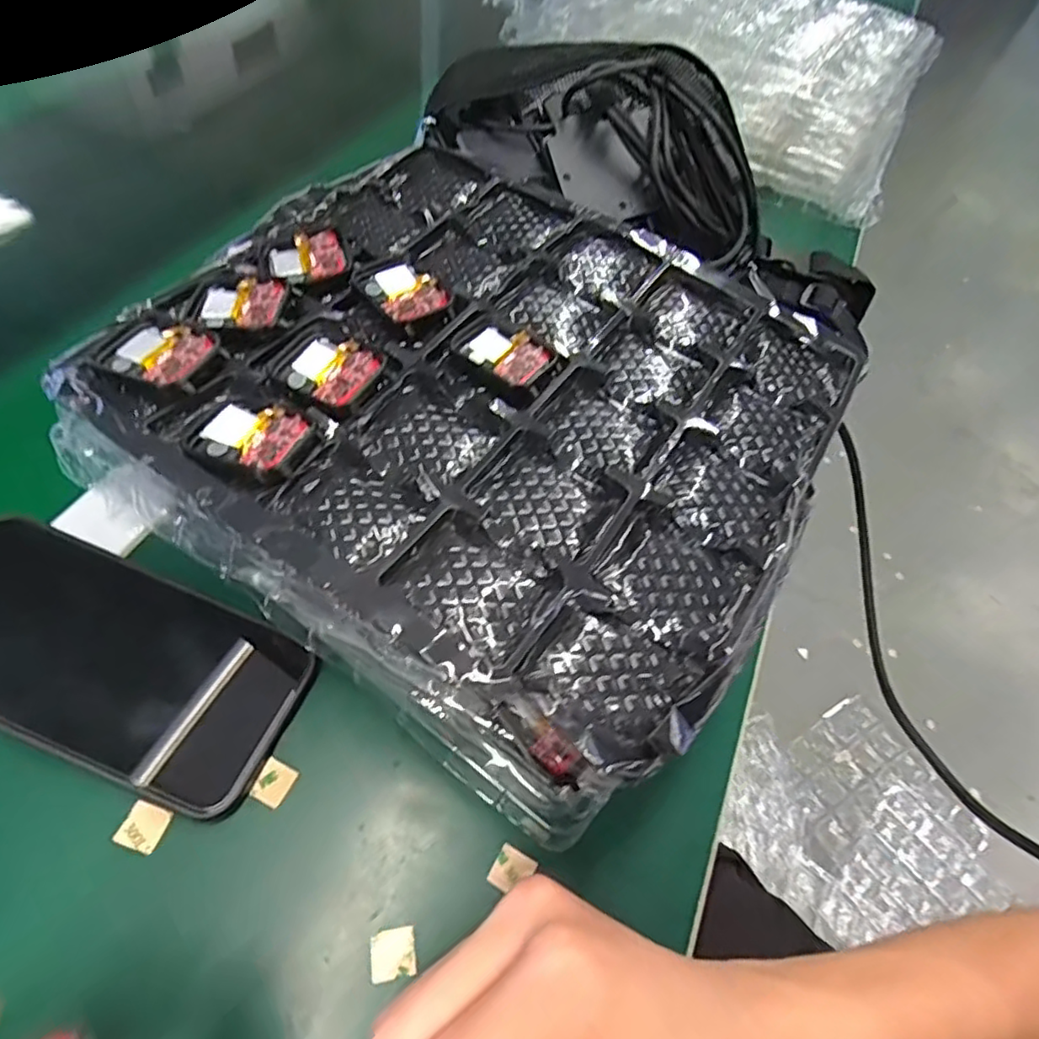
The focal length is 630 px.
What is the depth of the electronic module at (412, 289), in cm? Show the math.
Edges: (384, 267), (428, 317)
Physical size ≈ 3.1 cm
Apparent size = √((428 − 384)² + (317 − 267)²) = 67 px
Depth = focal length × physical size ÷ apparent size = 630 × 3.1 ÷ 67 = 29.1 cm
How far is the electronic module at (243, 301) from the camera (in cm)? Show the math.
Edges: (202, 302), (283, 307)
Physical size ≈ 3.6 cm
Apparent size = √((283 − 202)² + (307 − 302)²) = 81 px
Depth = focal length × physical size ÷ apparent size = 630 × 3.6 ÷ 81 = 28.0 cm
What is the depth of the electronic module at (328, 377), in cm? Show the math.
Edges: (300, 352), (369, 388)
Physical size ≈ 3.3 cm
Apparent size = √((369 − 300)² + (388 − 352)²) = 78 px
Depth = focal length × physical size ÷ apparent size = 630 × 3.3 ÷ 78 = 26.7 cm
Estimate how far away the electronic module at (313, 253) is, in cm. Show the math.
Edges: (268, 267), (344, 252)
Physical size ≈ 3.8 cm
Apparent size = √((344 − 268)² + (267 − 252)²) = 77 px
Depth = focal length × physical size ÷ apparent size = 630 × 3.8 ÷ 77 = 31.1 cm
